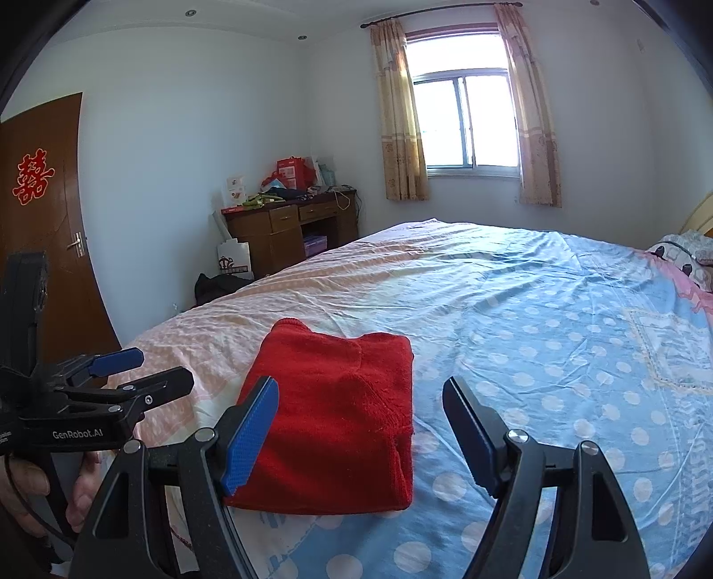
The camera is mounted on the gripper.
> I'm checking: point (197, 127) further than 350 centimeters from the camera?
No.
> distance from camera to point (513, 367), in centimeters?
About 32.0 centimeters.
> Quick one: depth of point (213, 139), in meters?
About 1.689 meters.
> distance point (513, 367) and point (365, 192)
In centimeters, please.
About 244.2 centimeters.
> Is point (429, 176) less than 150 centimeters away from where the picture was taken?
No.
